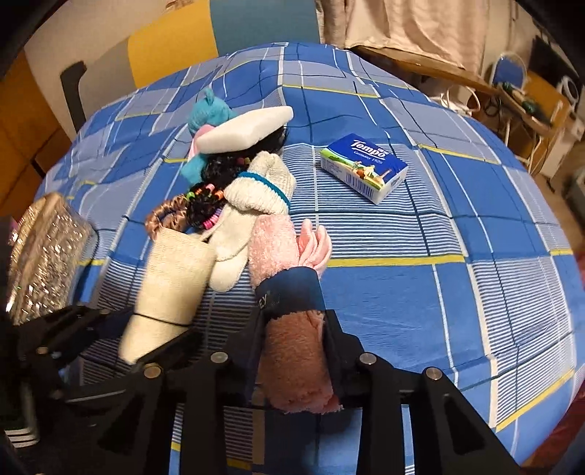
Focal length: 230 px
I'd like the distance from the camera to the surface at (150, 141). (in m)
=> Relative to the camera, the surface at (150, 141) sits at a depth of 0.324 metres.
nearer the camera? the surface at (162, 323) or the surface at (443, 127)
=> Comparing the surface at (162, 323) and the surface at (443, 127), the smaller distance from the camera belongs to the surface at (162, 323).
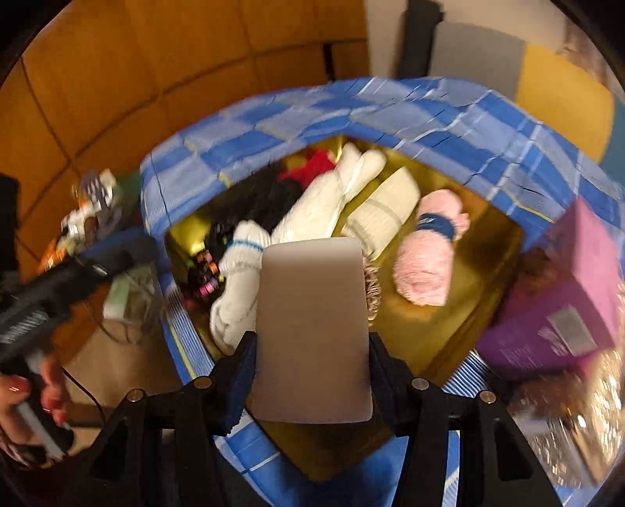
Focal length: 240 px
I'd like the distance from the camera to the surface at (288, 287). (in m)
=> Relative to the camera, the surface at (288, 287) sits at a depth of 0.124 metres.
nearer the camera? the surface at (227, 176) or the surface at (145, 116)
=> Comparing the surface at (227, 176) and the surface at (145, 116), the smaller distance from the camera belongs to the surface at (227, 176).
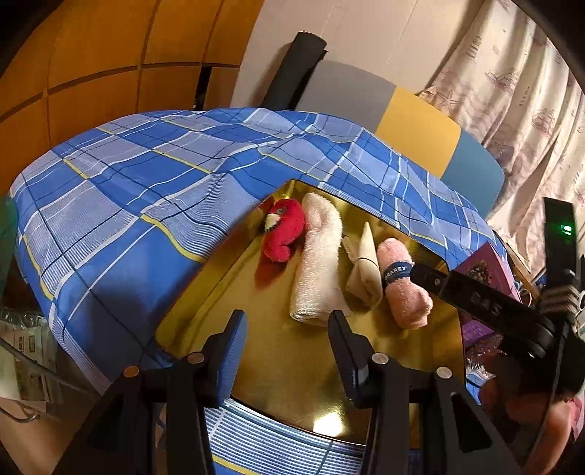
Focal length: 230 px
I'd like the distance from the camera to the surface at (168, 186). (in m)
=> Relative to the camera, the surface at (168, 186) sits at a depth of 0.297 metres.
nearer the camera? the surface at (327, 272) or the surface at (184, 206)
=> Comparing the surface at (327, 272) and the surface at (184, 206), the smaller distance from the camera belongs to the surface at (327, 272).
